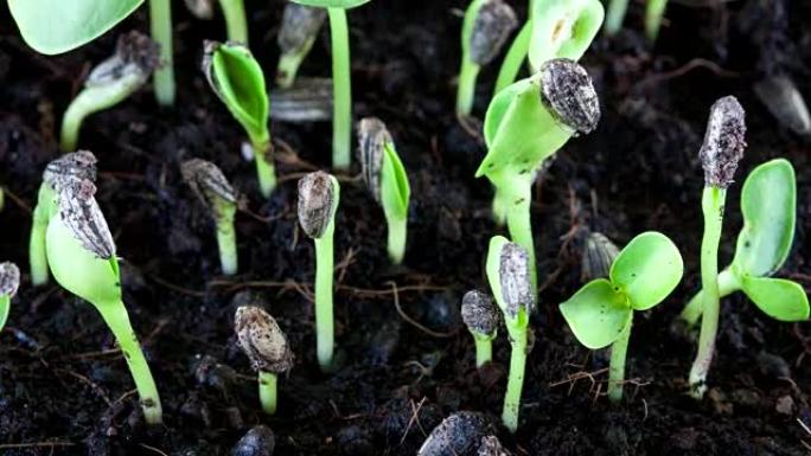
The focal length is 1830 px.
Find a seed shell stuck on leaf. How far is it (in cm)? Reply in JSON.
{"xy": [723, 142], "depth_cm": 23.4}
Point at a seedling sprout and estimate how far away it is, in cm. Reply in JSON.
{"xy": [96, 277], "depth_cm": 23.0}
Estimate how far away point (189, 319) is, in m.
0.28
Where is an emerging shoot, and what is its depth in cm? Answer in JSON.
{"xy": [713, 207], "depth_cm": 23.9}
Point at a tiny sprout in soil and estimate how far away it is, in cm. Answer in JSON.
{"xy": [323, 238], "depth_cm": 24.6}
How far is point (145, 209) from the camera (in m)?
0.29
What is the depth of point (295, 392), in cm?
25.9
